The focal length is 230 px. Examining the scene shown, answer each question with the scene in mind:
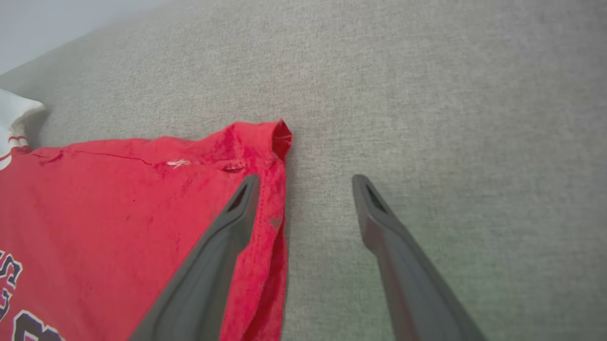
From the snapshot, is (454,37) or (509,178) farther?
(454,37)

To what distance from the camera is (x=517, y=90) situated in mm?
122

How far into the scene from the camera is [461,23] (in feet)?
0.471

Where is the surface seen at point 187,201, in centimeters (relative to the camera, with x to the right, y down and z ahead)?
(-7.5, 2.3, 15.0)

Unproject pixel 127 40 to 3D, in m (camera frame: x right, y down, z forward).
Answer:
(-0.198, -0.143, 0.253)

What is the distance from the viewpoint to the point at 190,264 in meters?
0.065

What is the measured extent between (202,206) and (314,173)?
2.91 inches

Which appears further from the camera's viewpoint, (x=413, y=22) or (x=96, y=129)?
(x=96, y=129)

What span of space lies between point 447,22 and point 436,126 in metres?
0.077

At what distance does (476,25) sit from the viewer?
140 millimetres

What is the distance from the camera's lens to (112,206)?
167mm

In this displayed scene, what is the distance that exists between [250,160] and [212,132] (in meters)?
0.042

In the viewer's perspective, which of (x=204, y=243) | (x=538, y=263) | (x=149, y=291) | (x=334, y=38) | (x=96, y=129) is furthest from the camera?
(x=96, y=129)

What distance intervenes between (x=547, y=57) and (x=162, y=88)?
0.271 meters

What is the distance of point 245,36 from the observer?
0.191 metres

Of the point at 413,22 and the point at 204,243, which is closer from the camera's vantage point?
the point at 204,243

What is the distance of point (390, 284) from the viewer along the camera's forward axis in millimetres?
68

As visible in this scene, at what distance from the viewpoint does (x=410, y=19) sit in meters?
0.154

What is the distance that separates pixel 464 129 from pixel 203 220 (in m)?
0.159

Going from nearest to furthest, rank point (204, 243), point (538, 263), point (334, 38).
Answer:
point (204, 243) → point (538, 263) → point (334, 38)

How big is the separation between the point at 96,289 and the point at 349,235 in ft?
0.562

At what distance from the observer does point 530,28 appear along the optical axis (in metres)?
0.131

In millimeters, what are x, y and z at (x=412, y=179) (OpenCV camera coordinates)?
(58, 7, 121)
